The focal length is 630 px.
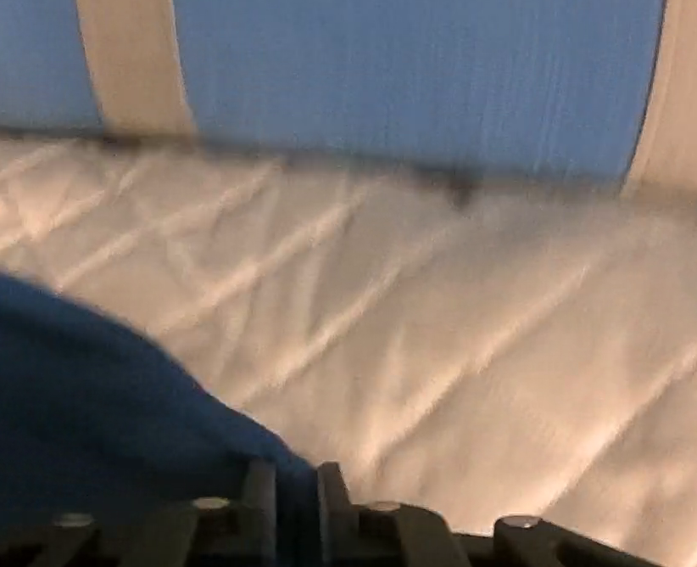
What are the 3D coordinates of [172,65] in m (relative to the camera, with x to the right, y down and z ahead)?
(-0.073, -0.093, 0.249)

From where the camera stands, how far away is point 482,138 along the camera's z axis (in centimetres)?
24.2

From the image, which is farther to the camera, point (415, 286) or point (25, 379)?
point (415, 286)

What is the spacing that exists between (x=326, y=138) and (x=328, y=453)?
0.430 ft

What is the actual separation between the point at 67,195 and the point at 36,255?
0.038m

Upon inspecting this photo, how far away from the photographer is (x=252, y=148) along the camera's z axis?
0.905ft

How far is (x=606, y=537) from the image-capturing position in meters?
0.161

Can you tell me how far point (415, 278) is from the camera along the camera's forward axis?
0.224 metres

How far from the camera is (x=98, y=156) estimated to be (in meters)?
0.294

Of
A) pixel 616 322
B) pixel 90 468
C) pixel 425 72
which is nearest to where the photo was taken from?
pixel 90 468

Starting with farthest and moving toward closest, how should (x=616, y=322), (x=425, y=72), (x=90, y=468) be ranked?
(x=425, y=72) → (x=616, y=322) → (x=90, y=468)

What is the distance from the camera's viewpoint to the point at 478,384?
19.3 centimetres

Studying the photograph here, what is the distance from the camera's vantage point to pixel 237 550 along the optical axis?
0.284ft

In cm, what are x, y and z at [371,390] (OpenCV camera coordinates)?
(0.8, 3.4, 20.2)

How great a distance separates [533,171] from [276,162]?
112 millimetres

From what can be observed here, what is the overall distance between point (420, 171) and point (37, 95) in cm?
18.5

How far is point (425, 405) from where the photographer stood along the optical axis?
19.4 centimetres

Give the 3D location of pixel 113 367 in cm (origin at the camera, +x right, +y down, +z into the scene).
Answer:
(-6.7, 2.4, 17.2)

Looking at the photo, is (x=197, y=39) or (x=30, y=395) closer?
(x=30, y=395)

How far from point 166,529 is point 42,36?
0.822 ft

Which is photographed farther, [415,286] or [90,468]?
[415,286]

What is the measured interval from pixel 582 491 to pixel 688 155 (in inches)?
5.62

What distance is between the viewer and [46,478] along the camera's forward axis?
0.497ft
